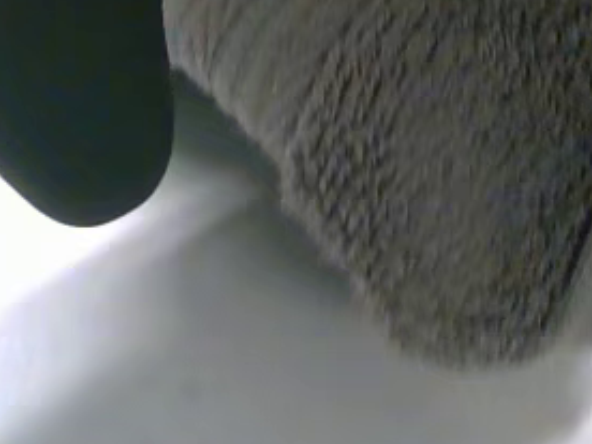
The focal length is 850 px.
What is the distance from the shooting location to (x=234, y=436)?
0.711 ft

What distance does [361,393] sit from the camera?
0.230m

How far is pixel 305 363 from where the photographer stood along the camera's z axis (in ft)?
0.761

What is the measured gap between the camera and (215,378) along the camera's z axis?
0.225 metres
